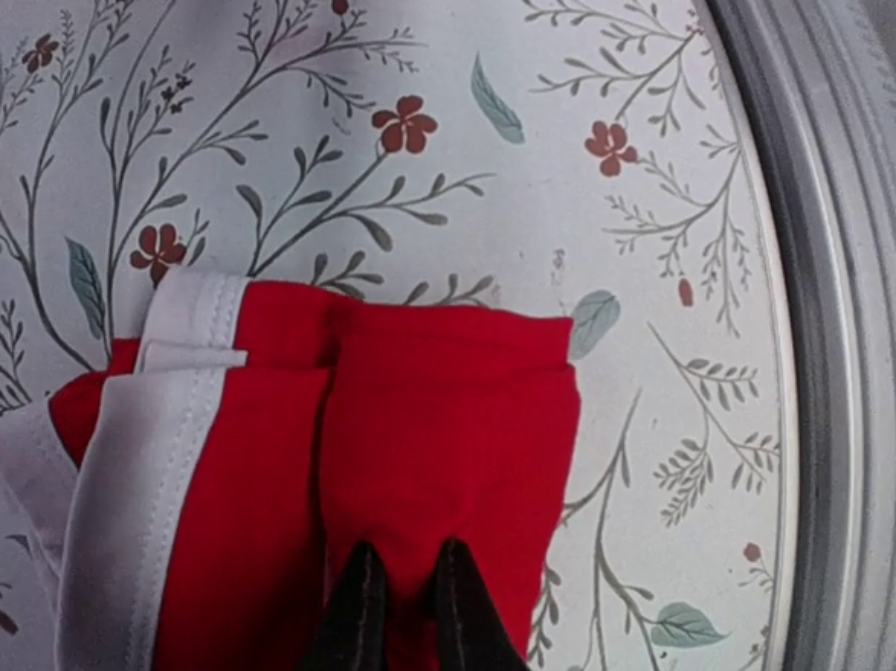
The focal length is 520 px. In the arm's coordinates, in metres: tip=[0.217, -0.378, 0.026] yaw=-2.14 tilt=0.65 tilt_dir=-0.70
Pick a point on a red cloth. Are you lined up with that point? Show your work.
Red cloth: at (451, 418)
Spot straight below the gripper: (409, 560)
Error right in the picture: about 0.006 m
Error up in the picture: about 0.029 m
Picture right, in the arm's axes = (cos(yaw), sin(yaw)) = (cos(-2.14), sin(-2.14)) = (-0.539, -0.842)
Picture up, in the arm's axes = (-sin(yaw), cos(yaw)) = (0.842, -0.539)
Move = error right * picture right + error up * picture up = 0.006 * (-0.539, -0.842) + 0.029 * (0.842, -0.539) = (0.021, -0.021) m
Goal = tip + move = (0.217, -0.378) + (0.021, -0.021) = (0.238, -0.399) m
Distance to move = sqrt(0.021^2 + (-0.021)^2) = 0.030 m
Lined up (within 0.02 m)? 0.030 >= 0.02, so no
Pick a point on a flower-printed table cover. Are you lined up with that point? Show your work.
Flower-printed table cover: at (397, 121)
Spot straight below the gripper: (409, 560)
Error right in the picture: about -0.002 m
Error up in the picture: about 0.107 m
Picture right, in the arm's axes = (cos(yaw), sin(yaw)) = (cos(-2.14), sin(-2.14)) = (-0.539, -0.842)
Picture up, in the arm's axes = (-sin(yaw), cos(yaw)) = (0.842, -0.539)
Move = error right * picture right + error up * picture up = -0.002 * (-0.539, -0.842) + 0.107 * (0.842, -0.539) = (0.091, -0.056) m
Goal = tip + move = (0.217, -0.378) + (0.091, -0.056) = (0.308, -0.434) m
Distance to move = sqrt(0.091^2 + (-0.056)^2) = 0.107 m
Lined up (within 0.02 m)? 0.107 >= 0.02, so no
